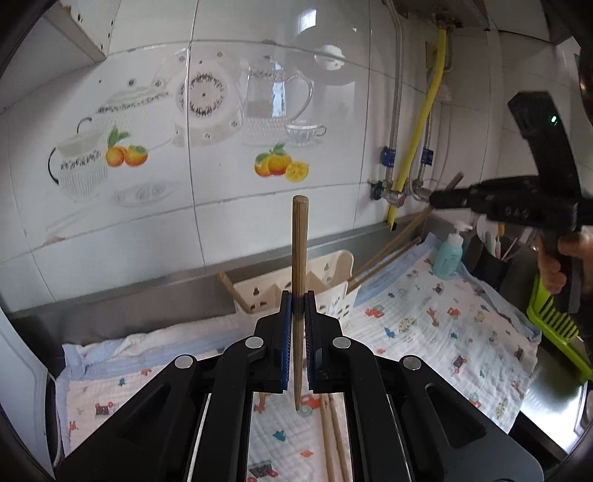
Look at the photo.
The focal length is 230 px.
<question>What's the distance from my viewpoint to the patterned cloth near (445, 326)? Reply in plain English.</question>
<answer>By my estimate, the patterned cloth near (445, 326) is 38.7 centimeters from the camera.</answer>
<question>Depth of the wooden chopstick near (300, 237) from the viewer? Reply in plain English.</question>
<answer>The camera sees the wooden chopstick near (300, 237) at a depth of 10.8 centimeters.</answer>
<question>I want to know how far the cream utensil basket near (256, 295) is from the camera. Reply in plain English.</question>
<answer>Measured from the camera, the cream utensil basket near (256, 295) is 31.0 centimeters away.</answer>
<question>The blue pump bottle near (450, 256) — depth? Reply in plain English.</question>
<answer>The distance from the camera to the blue pump bottle near (450, 256) is 50.1 centimeters.</answer>
